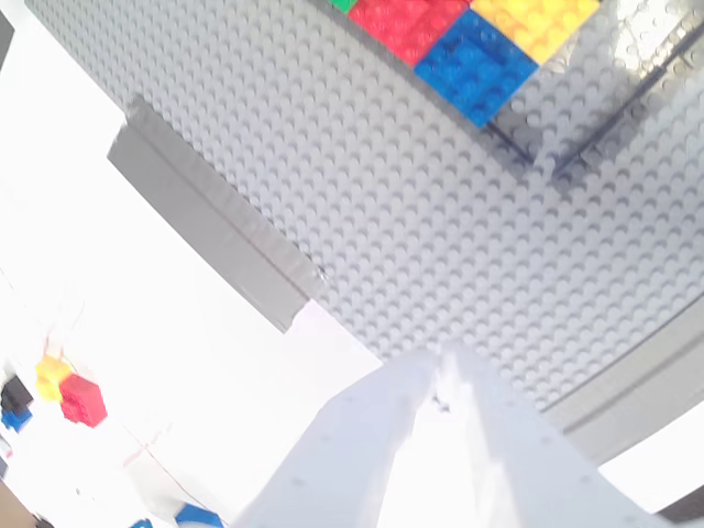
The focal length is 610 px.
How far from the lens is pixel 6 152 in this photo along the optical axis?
351 mm

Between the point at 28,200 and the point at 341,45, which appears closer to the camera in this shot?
the point at 341,45

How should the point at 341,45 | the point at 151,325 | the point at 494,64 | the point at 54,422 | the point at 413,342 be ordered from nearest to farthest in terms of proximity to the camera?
the point at 494,64 < the point at 341,45 < the point at 413,342 < the point at 151,325 < the point at 54,422

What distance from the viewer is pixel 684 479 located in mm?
240

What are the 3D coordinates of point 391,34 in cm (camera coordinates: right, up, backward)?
(0.2, 7.2, -20.0)

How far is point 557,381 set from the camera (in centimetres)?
25.0

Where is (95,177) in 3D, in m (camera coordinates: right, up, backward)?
(-0.171, 0.038, -0.314)

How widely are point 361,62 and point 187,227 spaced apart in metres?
0.130

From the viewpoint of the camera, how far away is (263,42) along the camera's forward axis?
243 millimetres

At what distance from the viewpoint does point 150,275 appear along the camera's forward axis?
321 mm

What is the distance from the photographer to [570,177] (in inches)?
8.39

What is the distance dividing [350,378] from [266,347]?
0.158ft

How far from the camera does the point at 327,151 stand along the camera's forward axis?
25.1 centimetres

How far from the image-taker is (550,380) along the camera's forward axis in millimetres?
251

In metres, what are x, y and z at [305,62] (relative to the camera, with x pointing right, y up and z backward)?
(-0.034, 0.075, -0.240)

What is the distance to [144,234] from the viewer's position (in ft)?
1.020

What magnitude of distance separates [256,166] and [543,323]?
5.67 inches

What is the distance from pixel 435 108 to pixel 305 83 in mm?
57

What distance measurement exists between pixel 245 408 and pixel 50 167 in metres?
0.201

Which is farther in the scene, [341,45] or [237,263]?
[237,263]

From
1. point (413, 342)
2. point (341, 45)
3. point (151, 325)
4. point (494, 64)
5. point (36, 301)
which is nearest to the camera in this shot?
point (494, 64)

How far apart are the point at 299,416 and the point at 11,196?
272 millimetres

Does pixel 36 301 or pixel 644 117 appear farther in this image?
pixel 36 301
